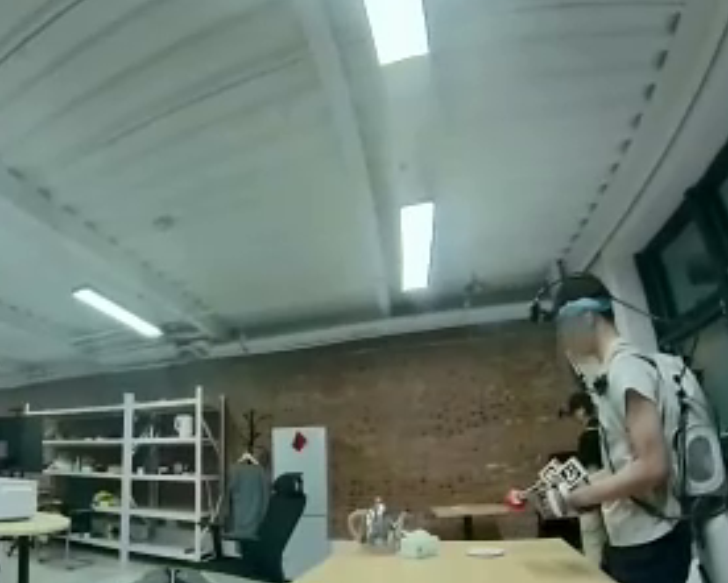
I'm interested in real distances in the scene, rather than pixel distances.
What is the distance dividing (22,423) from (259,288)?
10.118 feet

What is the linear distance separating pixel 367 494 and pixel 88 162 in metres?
3.799

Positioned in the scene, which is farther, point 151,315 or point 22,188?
point 151,315

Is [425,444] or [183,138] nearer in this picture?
[183,138]

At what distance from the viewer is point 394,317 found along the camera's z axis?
4220mm

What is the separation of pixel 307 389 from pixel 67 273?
9.159 ft

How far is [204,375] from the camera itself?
4.534 metres

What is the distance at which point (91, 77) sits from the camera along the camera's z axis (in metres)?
1.509

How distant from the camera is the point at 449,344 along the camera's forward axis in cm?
445.1

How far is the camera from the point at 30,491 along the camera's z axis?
62.26 inches

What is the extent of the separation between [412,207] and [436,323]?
2.040 metres

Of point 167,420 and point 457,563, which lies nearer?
point 457,563

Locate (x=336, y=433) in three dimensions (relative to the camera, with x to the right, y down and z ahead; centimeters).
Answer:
(-22.7, 147.6, 415.8)

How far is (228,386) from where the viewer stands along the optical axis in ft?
14.654

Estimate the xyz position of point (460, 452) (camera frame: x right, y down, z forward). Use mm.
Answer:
(1015, 1508, 3986)

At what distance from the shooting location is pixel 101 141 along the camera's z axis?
185.1 cm

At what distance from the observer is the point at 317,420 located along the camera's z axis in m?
4.233

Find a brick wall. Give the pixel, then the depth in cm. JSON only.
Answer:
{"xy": [441, 389], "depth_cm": 426.2}
